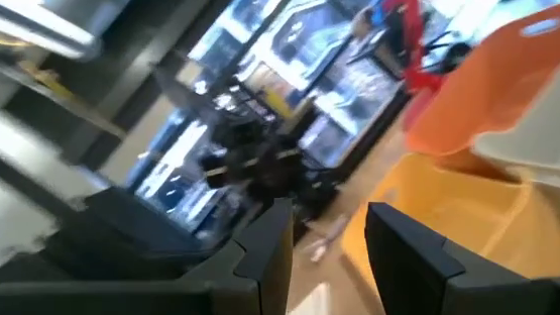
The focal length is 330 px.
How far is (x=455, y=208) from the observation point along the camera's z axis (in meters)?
0.36

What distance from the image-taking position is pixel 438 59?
2.081ft

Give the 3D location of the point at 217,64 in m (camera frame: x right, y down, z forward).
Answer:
(-0.625, -0.945, 3.349)

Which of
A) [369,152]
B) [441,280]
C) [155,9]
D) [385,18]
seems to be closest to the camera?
[441,280]

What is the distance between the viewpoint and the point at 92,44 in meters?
2.93

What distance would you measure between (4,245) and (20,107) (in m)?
1.26

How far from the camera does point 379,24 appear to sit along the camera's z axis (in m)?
2.33

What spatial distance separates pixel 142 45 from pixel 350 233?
10.873 feet

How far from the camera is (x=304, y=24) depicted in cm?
342.3

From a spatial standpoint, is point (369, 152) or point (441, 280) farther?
point (369, 152)

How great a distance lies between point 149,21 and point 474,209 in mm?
3437

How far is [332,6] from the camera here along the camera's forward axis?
3427 mm

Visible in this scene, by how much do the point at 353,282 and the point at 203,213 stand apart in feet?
10.10

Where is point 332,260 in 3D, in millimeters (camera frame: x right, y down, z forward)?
(89, 173, 543)

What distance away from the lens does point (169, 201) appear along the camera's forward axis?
335.2 centimetres

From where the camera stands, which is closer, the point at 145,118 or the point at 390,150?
the point at 390,150

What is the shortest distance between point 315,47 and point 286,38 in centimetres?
32.3

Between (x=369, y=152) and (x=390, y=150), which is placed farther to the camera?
(x=369, y=152)

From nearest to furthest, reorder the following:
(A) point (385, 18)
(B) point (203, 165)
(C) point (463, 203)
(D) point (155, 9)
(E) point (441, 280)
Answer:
(E) point (441, 280), (C) point (463, 203), (B) point (203, 165), (A) point (385, 18), (D) point (155, 9)

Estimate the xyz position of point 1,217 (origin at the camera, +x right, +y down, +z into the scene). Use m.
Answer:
(-2.082, 0.450, 2.581)

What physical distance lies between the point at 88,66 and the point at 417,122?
344.4 cm

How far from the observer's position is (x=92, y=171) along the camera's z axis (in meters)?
3.22

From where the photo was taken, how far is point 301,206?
0.75 meters
